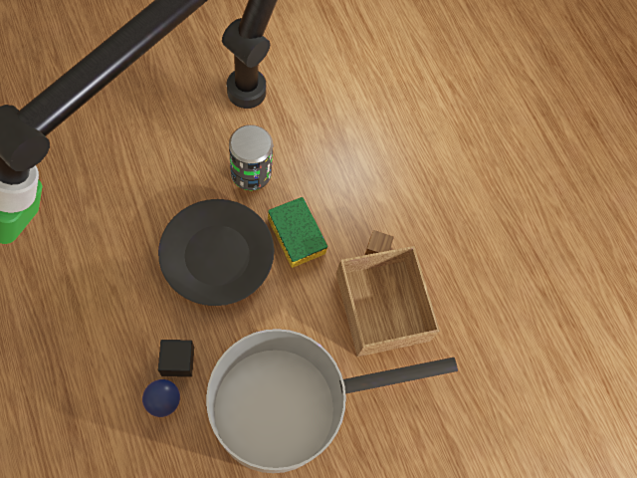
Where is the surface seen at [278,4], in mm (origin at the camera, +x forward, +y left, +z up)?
(1394, 82, 479)

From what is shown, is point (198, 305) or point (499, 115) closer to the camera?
point (198, 305)

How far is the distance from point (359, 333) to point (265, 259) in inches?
8.30

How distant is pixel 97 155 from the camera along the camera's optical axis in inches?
48.33

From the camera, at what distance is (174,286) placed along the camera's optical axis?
112.5 centimetres

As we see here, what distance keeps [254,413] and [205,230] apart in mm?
325

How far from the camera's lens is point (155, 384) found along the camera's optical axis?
103.5cm

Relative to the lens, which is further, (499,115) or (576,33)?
(576,33)

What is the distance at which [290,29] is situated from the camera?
1.373 metres

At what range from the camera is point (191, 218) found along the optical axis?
3.877 ft

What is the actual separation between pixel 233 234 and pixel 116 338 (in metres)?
0.259

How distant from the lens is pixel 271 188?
48.58 inches

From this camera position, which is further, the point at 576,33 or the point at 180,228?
the point at 576,33

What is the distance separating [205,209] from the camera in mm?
1188

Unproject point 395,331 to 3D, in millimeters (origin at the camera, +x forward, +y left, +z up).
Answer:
(1150, -130, -155)

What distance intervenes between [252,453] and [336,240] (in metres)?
0.387

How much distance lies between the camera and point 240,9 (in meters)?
1.381
